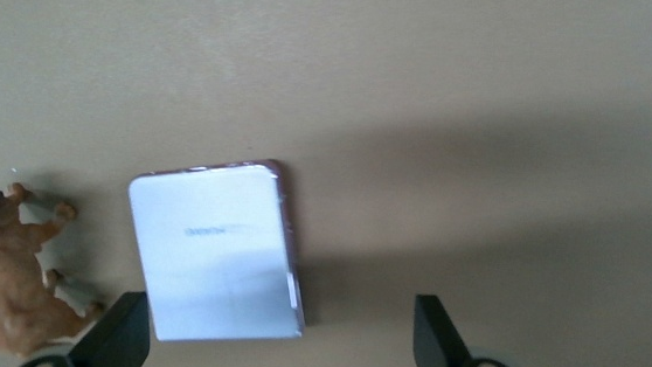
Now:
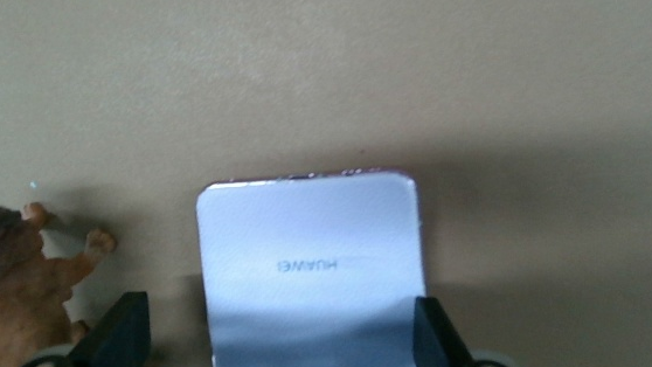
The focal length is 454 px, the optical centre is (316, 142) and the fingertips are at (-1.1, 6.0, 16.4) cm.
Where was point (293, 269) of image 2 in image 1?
[196, 234]
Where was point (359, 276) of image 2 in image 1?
[240, 238]
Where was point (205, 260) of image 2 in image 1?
[136, 228]
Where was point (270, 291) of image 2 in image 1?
[181, 249]
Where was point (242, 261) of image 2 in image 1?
[161, 228]
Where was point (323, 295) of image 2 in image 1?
[217, 251]
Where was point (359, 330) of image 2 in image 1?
[242, 275]
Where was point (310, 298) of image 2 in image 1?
[208, 253]
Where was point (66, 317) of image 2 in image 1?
[37, 263]
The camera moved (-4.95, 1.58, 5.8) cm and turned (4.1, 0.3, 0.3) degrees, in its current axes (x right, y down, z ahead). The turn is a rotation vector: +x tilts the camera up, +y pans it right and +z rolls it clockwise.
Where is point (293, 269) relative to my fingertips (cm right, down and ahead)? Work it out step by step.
Same point in image 1: (196, 234)
Lens distortion: small
Without the rotation = (196, 234) rotated by (-4.1, -0.3, -0.3) degrees = (192, 269)
Disparity in x = 192 - 293 = -101 px
Pixels from centre = 192 - 316 = -124 px
Depth = (focal length · move right - pixels from centre · move ahead) / disparity = (454 · (-4.95) - (-124) · 5.8) / (-101) = (-2247.3 - (-719.2)) / (-101) = -1528.1 / (-101) = 15.1 cm
Right of the camera = (x - centre x) · depth / focal length = (293 - 316) · 15.1 / 454 = -0.8 cm
Down from the camera = (y - centre y) · depth / focal length = (269 - 142) · 15.1 / 454 = 4.2 cm
Offset = (right, down, depth) - fingertips = (-0.8, 4.2, 15.1) - (-1.1, 6.0, 16.4) = (0.3, -1.8, -1.3) cm
Would closing now pinch that exact spot? no
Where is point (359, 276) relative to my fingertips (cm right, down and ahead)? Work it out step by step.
Same point in image 1: (240, 238)
Lens distortion: small
Without the rotation = (240, 238) rotated by (-4.1, -0.3, -0.3) degrees = (237, 273)
Disparity in x = 237 - 359 = -122 px
Pixels from centre = 237 - 316 = -79 px
Depth = (focal length · move right - pixels from centre · move ahead) / disparity = (454 · (-4.95) - (-79) · 5.8) / (-122) = (-2247.3 - (-458.2)) / (-122) = -1789.1 / (-122) = 14.7 cm
Right of the camera = (x - centre x) · depth / focal length = (359 - 316) · 14.7 / 454 = 1.4 cm
Down from the camera = (y - centre y) · depth / focal length = (276 - 142) · 14.7 / 454 = 4.3 cm
Offset = (right, down, depth) - fingertips = (1.4, 4.3, 14.7) - (-1.1, 6.0, 16.4) = (2.5, -1.7, -1.7) cm
Would closing now pinch that exact spot? maybe
